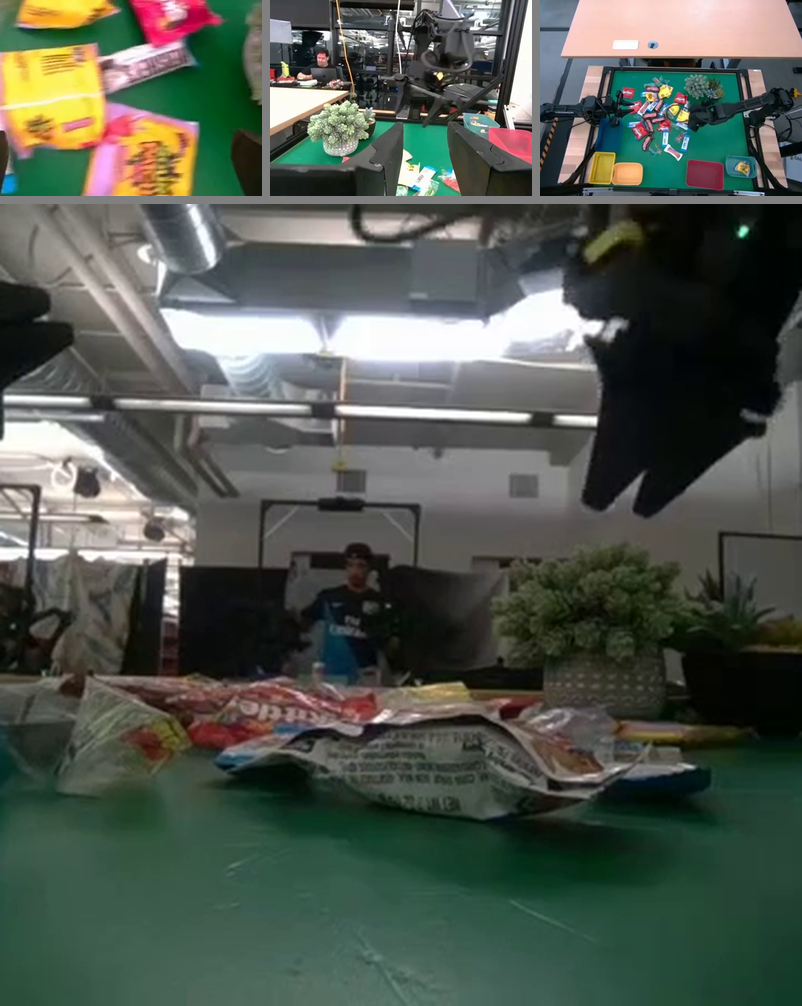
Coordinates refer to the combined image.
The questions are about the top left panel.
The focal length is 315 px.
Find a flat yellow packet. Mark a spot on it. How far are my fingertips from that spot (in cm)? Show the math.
Where the fingertips would meet: pixel (117, 150), depth ≈ 10.9 cm
Flat yellow packet: pixel (46, 98), depth ≈ 21.6 cm
Forward = object depth - fingertip depth = 21.6 - 10.9 = 10.7 cm
Right of the fingertips ≈ -3.8 cm
Down from the fingertips ≈ -1.8 cm
Total distance = √(forward² + right² + down²) = √(10.7² + (-3.8)² + (-1.8)²) = 11.5 cm
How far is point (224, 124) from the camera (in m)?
0.252
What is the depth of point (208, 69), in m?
0.259
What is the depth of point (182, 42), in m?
0.241
